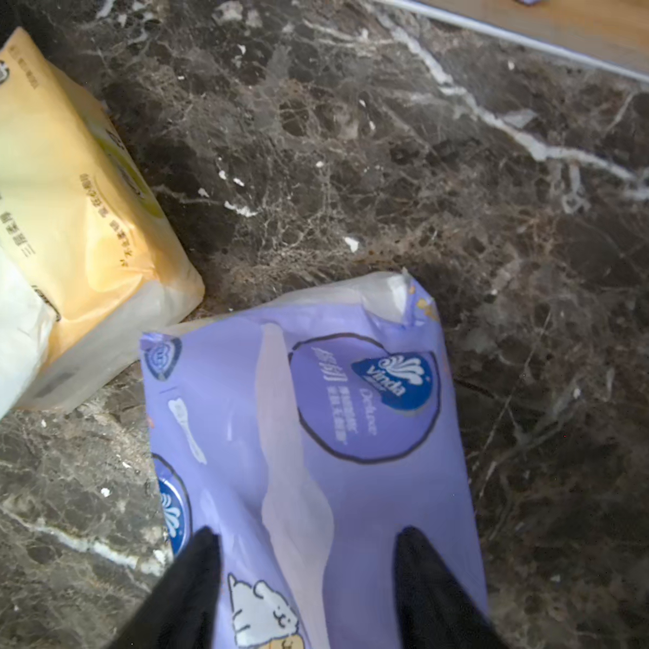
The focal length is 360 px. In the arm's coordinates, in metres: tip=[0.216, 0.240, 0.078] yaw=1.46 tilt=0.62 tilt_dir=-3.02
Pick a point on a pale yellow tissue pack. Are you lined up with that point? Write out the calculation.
Pale yellow tissue pack: at (75, 217)
Where the gripper would land if lowered vertically: (329, 477)
Offset right in the picture: about -0.085 m
Offset up in the picture: about 0.092 m
Picture right, in the arm's axes = (cos(yaw), sin(yaw)) = (cos(1.46), sin(1.46)) = (0.111, 0.994)
Picture up, in the arm's axes = (-sin(yaw), cos(yaw)) = (-0.994, 0.111)
Move = offset right * picture right + offset up * picture up = -0.085 * (0.111, 0.994) + 0.092 * (-0.994, 0.111) = (-0.101, -0.074) m
Goal = tip + move = (0.216, 0.240) + (-0.101, -0.074) = (0.115, 0.166) m
Length of the move = sqrt((-0.101)^2 + (-0.074)^2) = 0.125 m
Lined up (within 0.02 m)? 0.125 >= 0.02, so no
